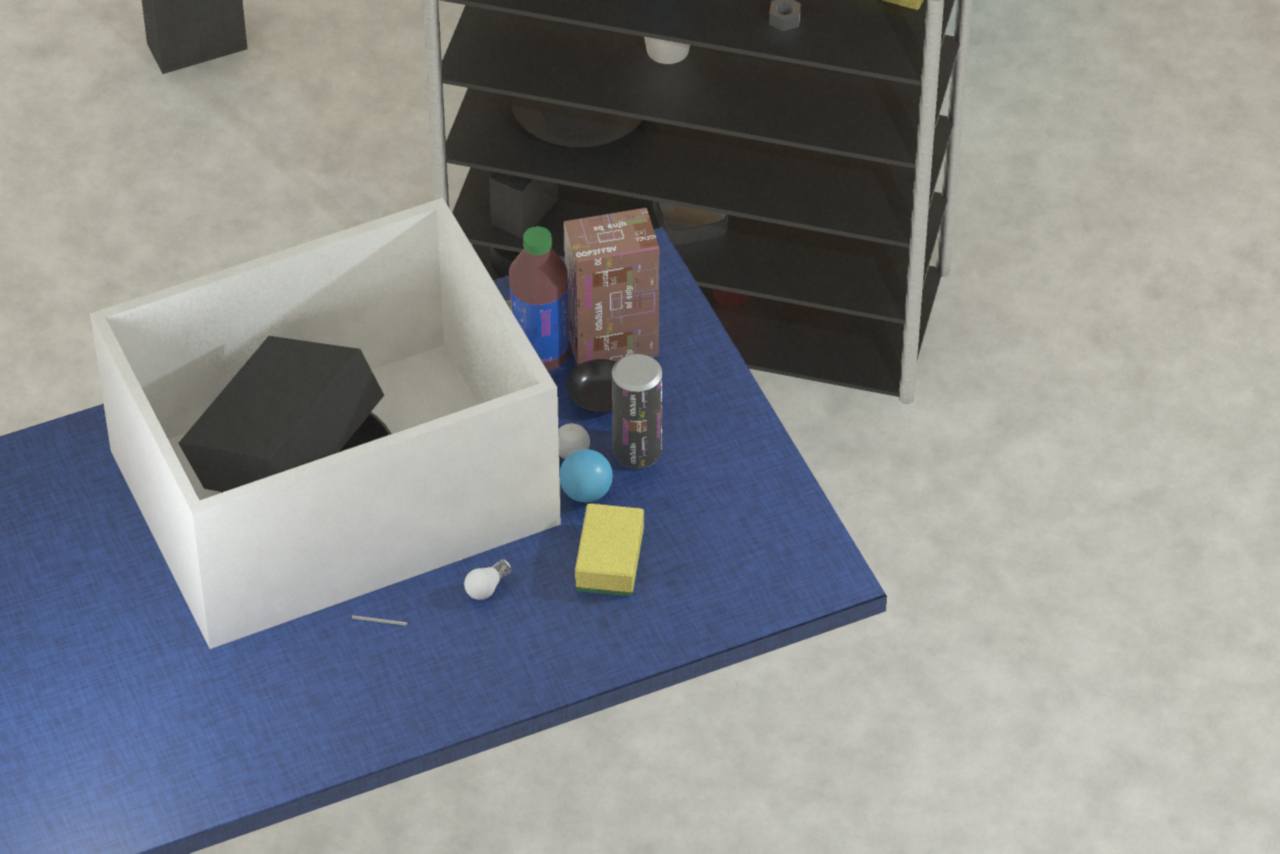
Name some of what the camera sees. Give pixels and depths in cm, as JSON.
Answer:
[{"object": "can", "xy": [637, 411], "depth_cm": 433.4}, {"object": "sponge", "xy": [609, 550], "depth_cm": 428.8}]

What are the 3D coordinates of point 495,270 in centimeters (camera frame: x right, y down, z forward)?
(-20.7, -22.4, 583.7)

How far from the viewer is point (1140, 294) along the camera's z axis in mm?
5822

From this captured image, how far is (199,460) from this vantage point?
4260 mm

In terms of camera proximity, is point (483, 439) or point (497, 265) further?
point (497, 265)

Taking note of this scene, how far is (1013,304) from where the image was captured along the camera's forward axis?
581.0 centimetres

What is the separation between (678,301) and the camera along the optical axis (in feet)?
14.998

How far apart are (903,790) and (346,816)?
0.716m

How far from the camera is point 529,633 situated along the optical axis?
4261 millimetres

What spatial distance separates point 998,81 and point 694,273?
2.396ft

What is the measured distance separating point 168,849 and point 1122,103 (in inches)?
97.91

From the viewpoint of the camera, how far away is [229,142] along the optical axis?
6026 millimetres

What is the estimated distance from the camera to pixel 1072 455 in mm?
5623

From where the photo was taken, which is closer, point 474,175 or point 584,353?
point 584,353

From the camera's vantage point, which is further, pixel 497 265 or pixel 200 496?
pixel 497 265

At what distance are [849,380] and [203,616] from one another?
5.517 feet

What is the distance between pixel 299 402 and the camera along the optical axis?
13.893ft

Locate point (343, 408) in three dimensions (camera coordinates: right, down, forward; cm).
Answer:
(-31.0, -1.9, 426.0)
